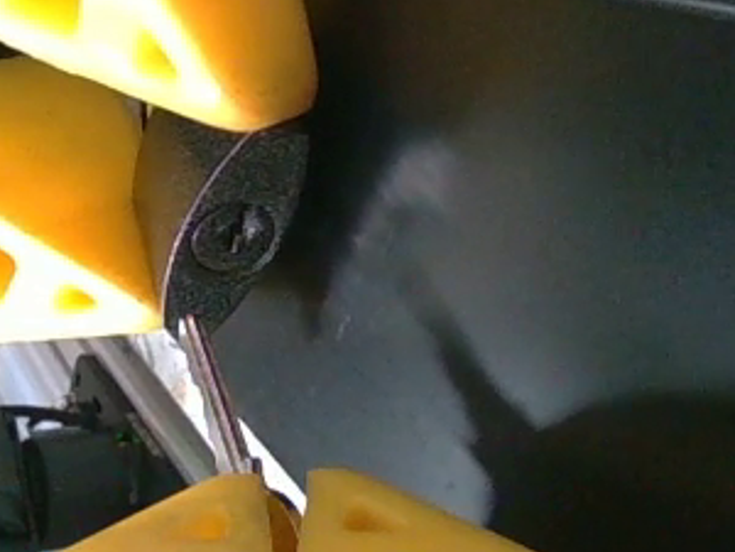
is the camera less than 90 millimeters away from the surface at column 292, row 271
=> No
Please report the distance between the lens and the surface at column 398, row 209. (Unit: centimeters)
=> 11.4 centimeters from the camera.
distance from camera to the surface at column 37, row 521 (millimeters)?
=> It's 513 millimeters away.
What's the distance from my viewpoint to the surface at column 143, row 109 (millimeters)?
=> Close to 153 millimeters.
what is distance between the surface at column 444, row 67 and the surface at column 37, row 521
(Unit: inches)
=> That's roughly 18.7 inches.
